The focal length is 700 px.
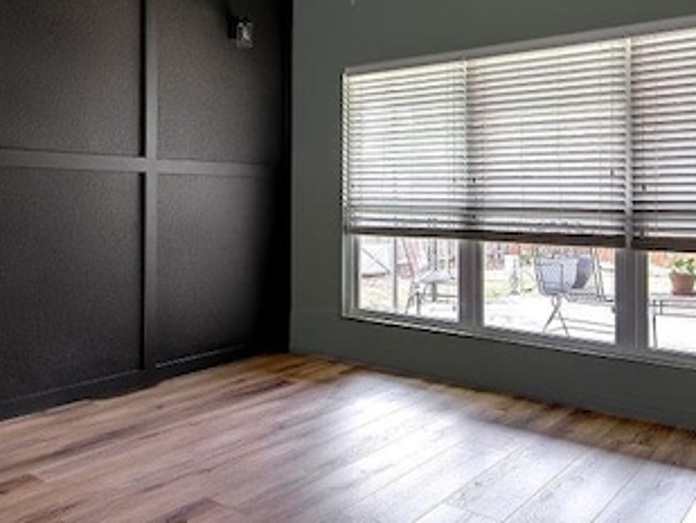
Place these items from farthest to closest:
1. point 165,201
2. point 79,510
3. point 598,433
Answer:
1. point 165,201
2. point 598,433
3. point 79,510

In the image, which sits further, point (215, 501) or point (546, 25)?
point (546, 25)

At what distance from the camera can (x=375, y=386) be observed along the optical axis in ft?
14.3

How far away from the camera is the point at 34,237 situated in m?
3.55

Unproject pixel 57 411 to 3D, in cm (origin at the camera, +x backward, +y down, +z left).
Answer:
(-366, 79, 155)

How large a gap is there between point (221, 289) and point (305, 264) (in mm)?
701

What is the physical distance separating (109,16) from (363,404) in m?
2.61

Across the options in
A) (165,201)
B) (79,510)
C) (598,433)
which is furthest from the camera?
(165,201)

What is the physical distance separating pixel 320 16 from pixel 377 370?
2487 millimetres

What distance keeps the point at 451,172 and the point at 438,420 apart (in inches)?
61.5

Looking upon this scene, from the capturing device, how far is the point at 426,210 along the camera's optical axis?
456 cm

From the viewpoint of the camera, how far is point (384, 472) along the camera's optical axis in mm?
3036

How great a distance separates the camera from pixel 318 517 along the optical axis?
2597 millimetres

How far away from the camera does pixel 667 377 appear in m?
3.76

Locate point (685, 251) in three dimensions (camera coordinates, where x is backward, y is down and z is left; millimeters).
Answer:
(-3662, -64, -1649)

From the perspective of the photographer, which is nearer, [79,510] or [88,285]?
[79,510]

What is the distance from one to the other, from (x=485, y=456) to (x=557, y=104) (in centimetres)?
198

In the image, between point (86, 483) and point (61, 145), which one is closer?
point (86, 483)

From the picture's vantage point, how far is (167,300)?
170 inches

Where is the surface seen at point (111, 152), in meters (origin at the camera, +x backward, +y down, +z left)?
(-3.90, -0.63, 1.37)

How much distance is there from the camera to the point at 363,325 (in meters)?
4.87

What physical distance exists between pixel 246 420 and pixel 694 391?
87.2 inches

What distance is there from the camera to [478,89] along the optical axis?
4287 mm
